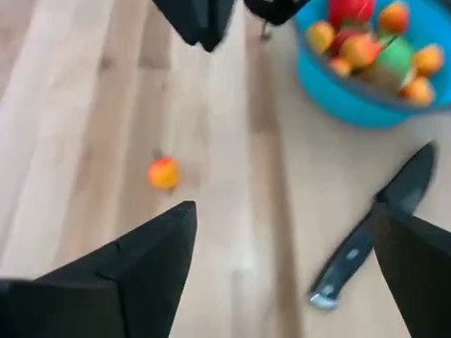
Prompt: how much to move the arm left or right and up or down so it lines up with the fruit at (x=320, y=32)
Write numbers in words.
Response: right: six centimetres, up: six centimetres

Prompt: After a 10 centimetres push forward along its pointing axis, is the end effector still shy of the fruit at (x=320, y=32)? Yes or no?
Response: yes

